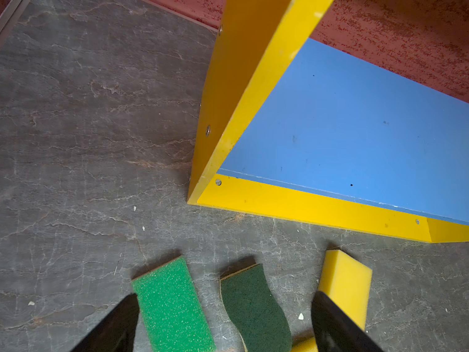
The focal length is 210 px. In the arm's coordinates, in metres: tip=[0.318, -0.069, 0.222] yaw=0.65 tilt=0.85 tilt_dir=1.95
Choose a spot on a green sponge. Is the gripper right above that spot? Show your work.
Green sponge: at (176, 325)
Where the gripper would land: (181, 278)
Gap right in the image ≈ -0.003 m
Gap up in the image ≈ -0.049 m
Image right, in the arm's axes = (cos(yaw), sin(yaw)) = (cos(0.65), sin(0.65)) = (0.796, 0.605)
Image up, in the arm's axes = (-sin(yaw), cos(yaw)) = (-0.605, 0.796)
Move = gap right × image right + gap up × image up = -0.003 × (0.796, 0.605) + (-0.049) × (-0.605, 0.796) = (0.027, -0.041) m
Target = tip + move = (0.318, -0.069) + (0.027, -0.041) = (0.345, -0.110) m
Length of the move = √(0.027² + (-0.041)²) = 0.049 m
Lined up (within 0.02 m)? 0.049 ≥ 0.02, so no
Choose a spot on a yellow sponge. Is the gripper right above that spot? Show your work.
Yellow sponge: at (346, 277)
Where the gripper would land: (181, 278)
Gap right in the image ≈ 0.251 m
Gap up in the image ≈ -0.004 m
Image right, in the arm's axes = (cos(yaw), sin(yaw)) = (cos(0.65), sin(0.65)) = (0.796, 0.605)
Image up, in the arm's axes = (-sin(yaw), cos(yaw)) = (-0.605, 0.796)
Move = gap right × image right + gap up × image up = 0.251 × (0.796, 0.605) + (-0.004) × (-0.605, 0.796) = (0.202, 0.149) m
Target = tip + move = (0.318, -0.069) + (0.202, 0.149) = (0.520, 0.080) m
Length of the move = √(0.202² + 0.149²) = 0.251 m
Lined up (within 0.02 m)? 0.251 ≥ 0.02, so no
